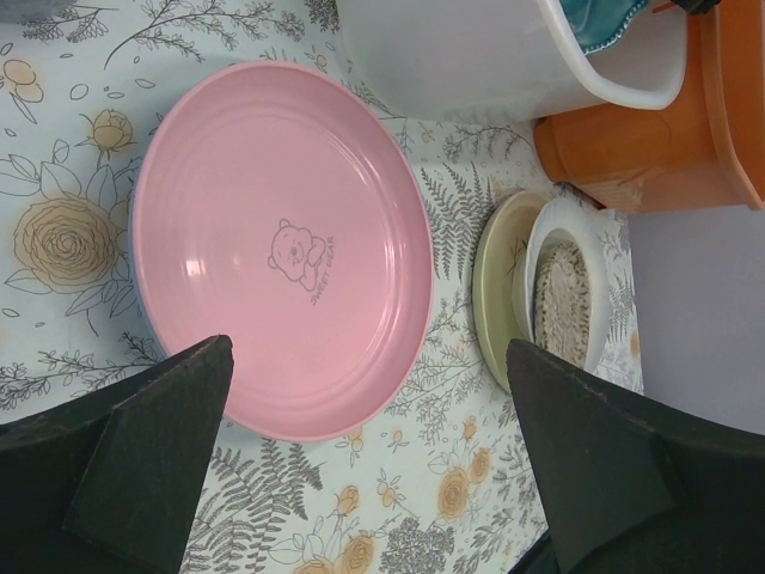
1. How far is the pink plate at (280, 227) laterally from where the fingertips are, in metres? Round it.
left by 0.05 m
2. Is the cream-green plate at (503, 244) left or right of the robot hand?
right
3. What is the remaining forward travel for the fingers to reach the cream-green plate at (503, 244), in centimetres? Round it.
23 cm
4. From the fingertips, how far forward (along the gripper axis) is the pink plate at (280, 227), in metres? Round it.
0.11 m
